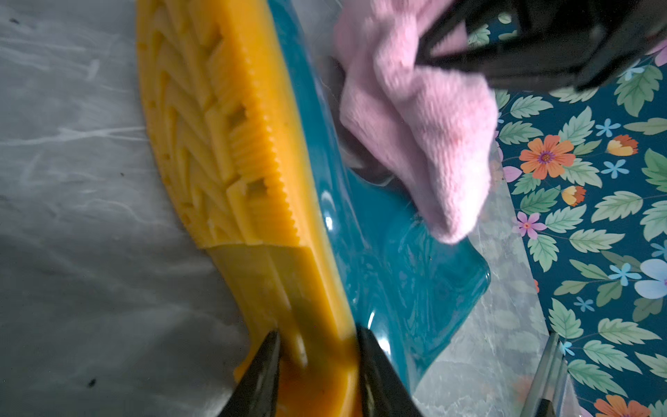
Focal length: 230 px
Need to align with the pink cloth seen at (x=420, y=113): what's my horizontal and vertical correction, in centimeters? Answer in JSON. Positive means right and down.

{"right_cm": 4.8, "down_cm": -7.5}

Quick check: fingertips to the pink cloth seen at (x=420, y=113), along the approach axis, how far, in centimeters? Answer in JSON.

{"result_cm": 6.0}

